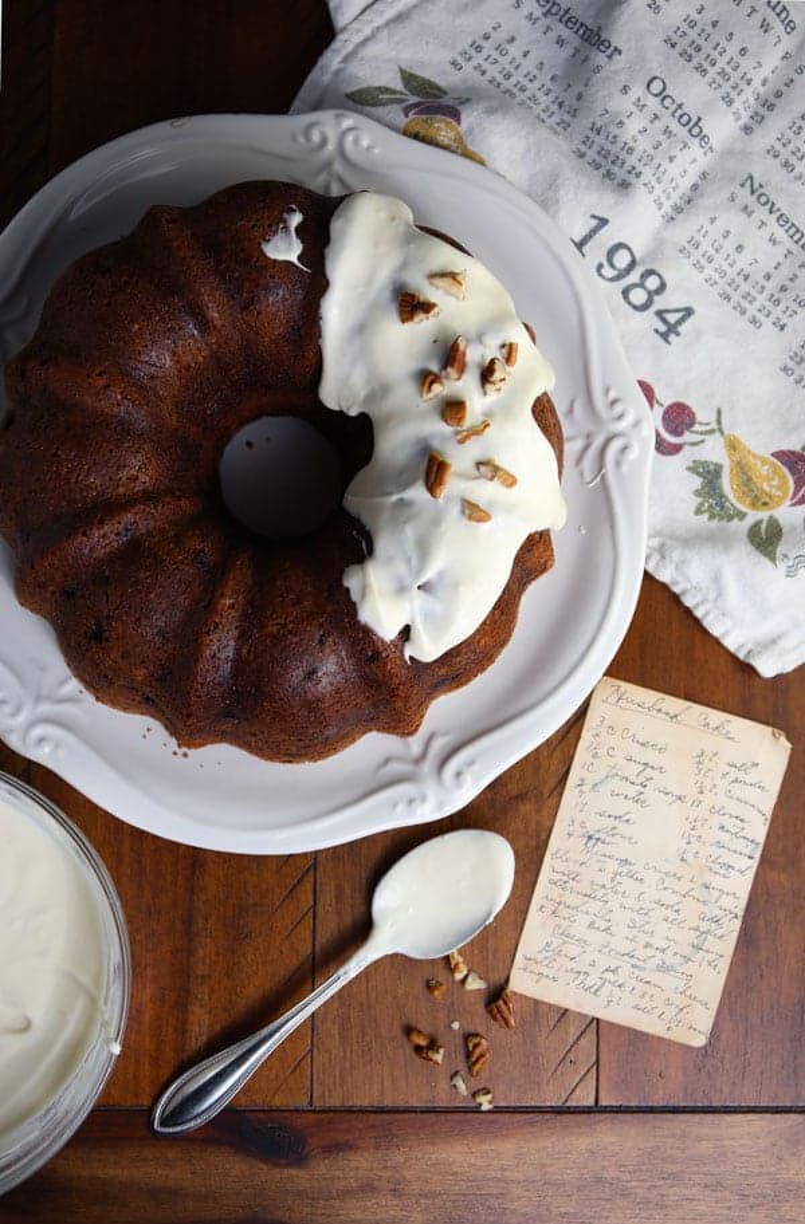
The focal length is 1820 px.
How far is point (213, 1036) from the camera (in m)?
0.70
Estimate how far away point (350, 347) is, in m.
0.62
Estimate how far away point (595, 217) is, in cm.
70.1
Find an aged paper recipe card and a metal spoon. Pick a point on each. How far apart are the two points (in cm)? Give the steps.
Aged paper recipe card: pixel (650, 862), depth ≈ 71.2 cm
Metal spoon: pixel (401, 925), depth ≈ 69.3 cm
Gap in the image plane ≈ 9.9 cm
Depth gap = 71.2 − 69.3 = 1.9 cm
Distance = √(gap in the image plane² + depth gap²) = √(9.9² + 1.9²) = 10.1 cm
